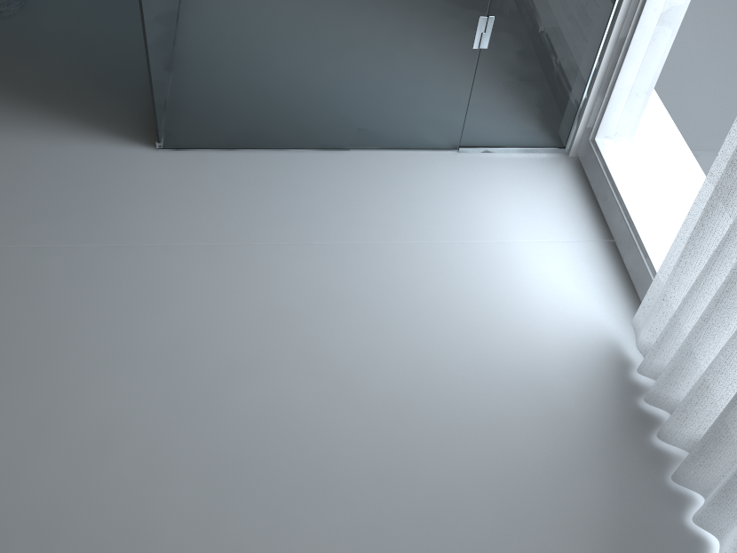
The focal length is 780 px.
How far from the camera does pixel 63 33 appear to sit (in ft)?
8.10

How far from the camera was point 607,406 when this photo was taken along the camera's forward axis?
1.73 meters

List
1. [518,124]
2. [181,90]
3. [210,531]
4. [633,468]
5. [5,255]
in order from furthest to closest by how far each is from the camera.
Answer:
[518,124] > [181,90] > [5,255] > [633,468] > [210,531]

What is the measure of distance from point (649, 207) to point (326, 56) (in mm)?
906

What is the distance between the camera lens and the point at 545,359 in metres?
1.79

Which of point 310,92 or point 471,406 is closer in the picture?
point 471,406

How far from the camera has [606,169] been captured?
2099 mm

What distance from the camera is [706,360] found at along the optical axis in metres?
1.55

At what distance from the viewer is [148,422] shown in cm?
161

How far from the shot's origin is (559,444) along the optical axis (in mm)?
1655

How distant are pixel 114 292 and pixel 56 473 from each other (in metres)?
0.44

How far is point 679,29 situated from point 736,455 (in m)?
0.97

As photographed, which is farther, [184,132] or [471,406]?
[184,132]

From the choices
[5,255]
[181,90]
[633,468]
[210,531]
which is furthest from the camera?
[181,90]

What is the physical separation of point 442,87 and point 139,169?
2.75 ft

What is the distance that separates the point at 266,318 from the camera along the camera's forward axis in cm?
180

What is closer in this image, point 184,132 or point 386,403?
point 386,403

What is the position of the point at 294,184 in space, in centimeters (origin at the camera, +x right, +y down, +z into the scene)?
(-20, -25, 210)

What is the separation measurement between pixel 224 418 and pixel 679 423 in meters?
0.92

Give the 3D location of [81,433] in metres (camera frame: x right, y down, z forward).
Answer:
(-0.57, 0.31, 1.58)

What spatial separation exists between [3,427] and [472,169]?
52.6 inches

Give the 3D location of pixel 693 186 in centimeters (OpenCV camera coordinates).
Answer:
(74, -20, 176)

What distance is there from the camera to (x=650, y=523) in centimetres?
156
